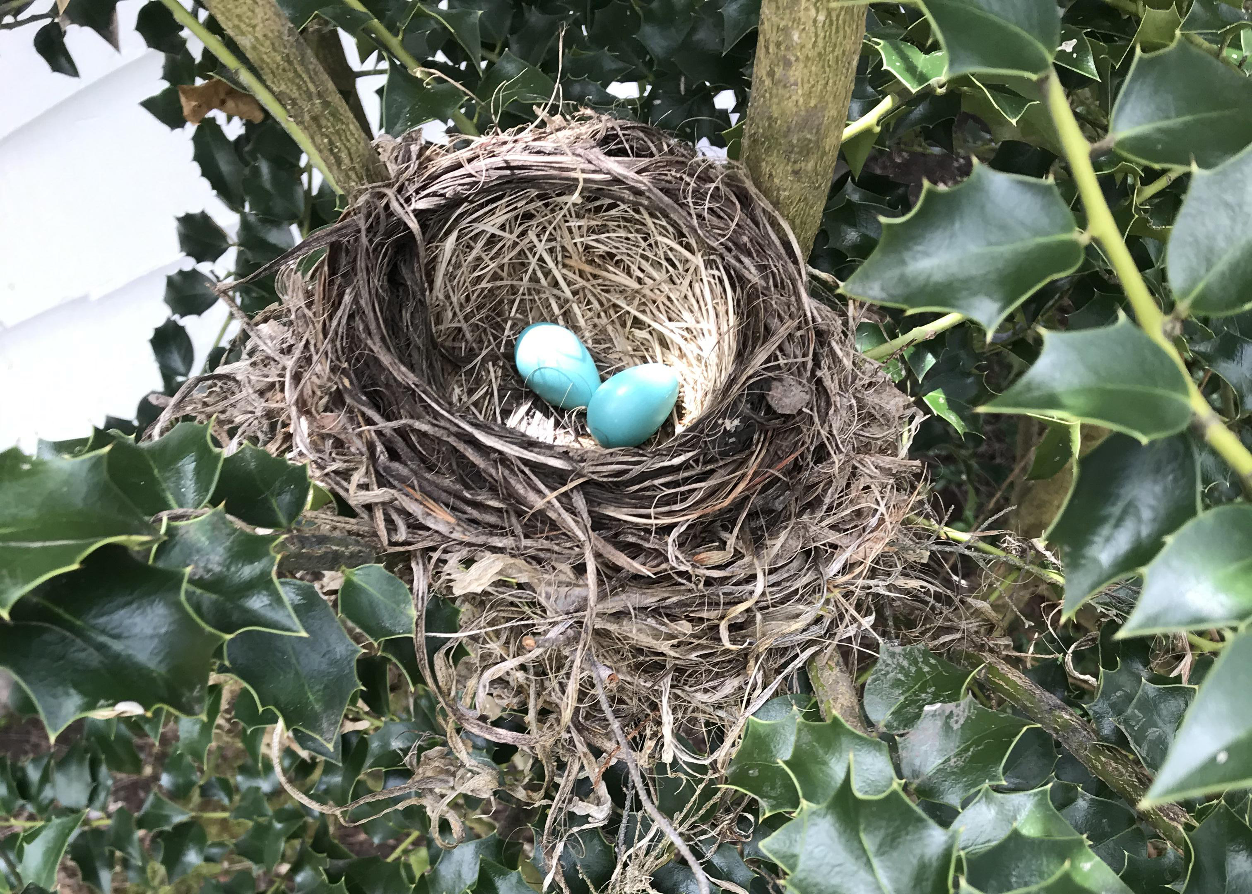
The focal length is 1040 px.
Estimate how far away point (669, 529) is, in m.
0.246
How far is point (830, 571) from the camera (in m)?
0.232
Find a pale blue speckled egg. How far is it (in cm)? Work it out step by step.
Position in the image: (632, 404)
Endpoints: (591, 436), (672, 371)
Apparent size = √((672 - 591)² + (436 - 371)²) = 104 px
True size ≈ 3.0 cm
Distance = focal length · true size / apparent size = 1040 · 3.0 / 104 = 30.0 cm
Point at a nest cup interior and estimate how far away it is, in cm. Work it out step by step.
Position in the image: (577, 293)
Endpoints: (429, 286), (735, 318)
Apparent size = √((735 - 429)² + (318 - 286)²) = 308 px
True size ≈ 9.5 cm
Distance = focal length · true size / apparent size = 1040 · 9.5 / 308 = 32.1 cm
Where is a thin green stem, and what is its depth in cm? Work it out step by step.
Position in the image: (985, 549)
Endpoints: (906, 516), (1064, 582)
Apparent size = √((1064 - 906)² + (582 - 516)²) = 171 px
True size ≈ 4.1 cm
Distance = focal length · true size / apparent size = 1040 · 4.1 / 171 = 24.9 cm
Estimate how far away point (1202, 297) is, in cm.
14.0
